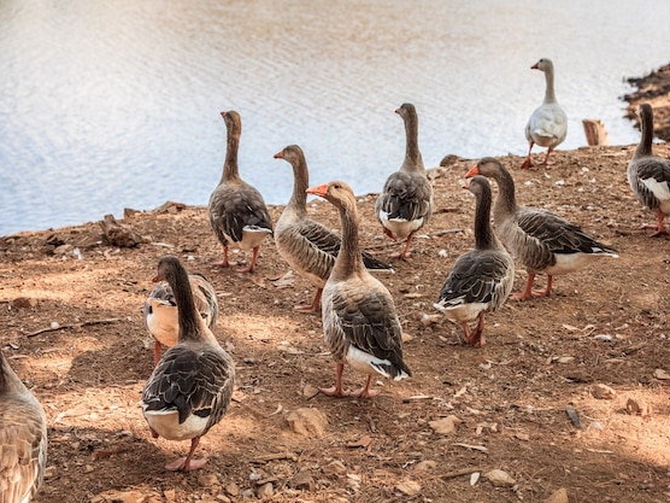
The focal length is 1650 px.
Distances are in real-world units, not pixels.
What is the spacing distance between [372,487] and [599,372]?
3.11 meters

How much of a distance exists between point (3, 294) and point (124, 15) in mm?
25564

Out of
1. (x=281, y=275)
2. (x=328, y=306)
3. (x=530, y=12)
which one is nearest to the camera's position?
(x=328, y=306)

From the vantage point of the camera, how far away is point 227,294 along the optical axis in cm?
1378

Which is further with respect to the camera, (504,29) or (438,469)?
(504,29)

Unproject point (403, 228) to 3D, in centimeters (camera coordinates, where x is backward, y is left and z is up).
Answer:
(-1465, -60, 20)

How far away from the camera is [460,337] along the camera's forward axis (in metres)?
12.4

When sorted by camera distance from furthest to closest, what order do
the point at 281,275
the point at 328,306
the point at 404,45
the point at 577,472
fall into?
1. the point at 404,45
2. the point at 281,275
3. the point at 328,306
4. the point at 577,472

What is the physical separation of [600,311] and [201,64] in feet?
59.0

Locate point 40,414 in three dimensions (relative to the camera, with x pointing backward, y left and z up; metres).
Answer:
(-8.15, 1.45, -0.80)

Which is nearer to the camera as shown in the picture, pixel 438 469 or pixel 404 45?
pixel 438 469

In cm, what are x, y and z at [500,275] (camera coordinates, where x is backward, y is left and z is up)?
(-1174, -118, -17)

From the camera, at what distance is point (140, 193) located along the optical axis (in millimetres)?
20272

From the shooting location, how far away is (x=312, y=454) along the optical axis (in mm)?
9103

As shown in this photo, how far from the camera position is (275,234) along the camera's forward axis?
1362cm

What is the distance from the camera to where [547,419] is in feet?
32.3

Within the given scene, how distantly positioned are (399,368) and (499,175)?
195 inches

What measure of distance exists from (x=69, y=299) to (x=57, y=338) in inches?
55.5

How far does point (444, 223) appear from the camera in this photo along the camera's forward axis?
1737 cm

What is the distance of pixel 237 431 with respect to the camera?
9.58m

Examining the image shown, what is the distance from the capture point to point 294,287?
14300mm

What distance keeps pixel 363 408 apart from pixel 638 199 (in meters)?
7.31

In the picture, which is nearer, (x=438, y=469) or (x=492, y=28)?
(x=438, y=469)
